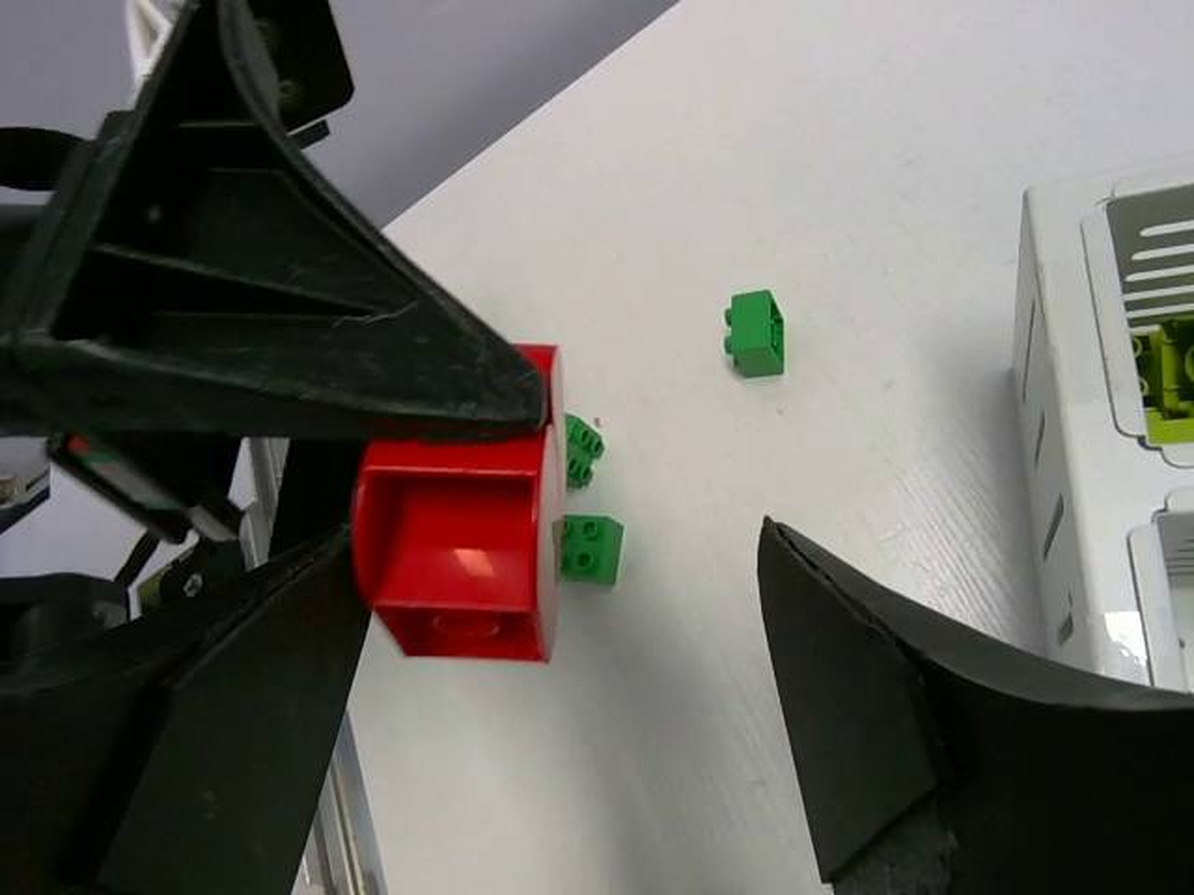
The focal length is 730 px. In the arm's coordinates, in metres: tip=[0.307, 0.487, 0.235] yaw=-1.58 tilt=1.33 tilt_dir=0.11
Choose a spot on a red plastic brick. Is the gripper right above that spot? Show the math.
Red plastic brick: at (458, 523)
Spot straight below the gripper: (566, 539)
Gap right in the image ≈ -0.010 m
Gap up in the image ≈ -0.003 m
Image right, in the arm's axes = (cos(yaw), sin(yaw)) = (cos(-1.58), sin(-1.58)) = (-0.009, -1.000)
Image up, in the arm's axes = (-sin(yaw), cos(yaw)) = (1.000, -0.009)
Move = gap right × image right + gap up × image up = -0.010 × (-0.009, -1.000) + (-0.003) × (1.000, -0.009) = (-0.003, 0.010) m
Target = tip + move = (0.307, 0.487) + (-0.003, 0.010) = (0.304, 0.497) m
Distance to move = √((-0.003)² + 0.010²) = 0.010 m
Lined up (within 0.02 m)? 0.010 < 0.02, so yes
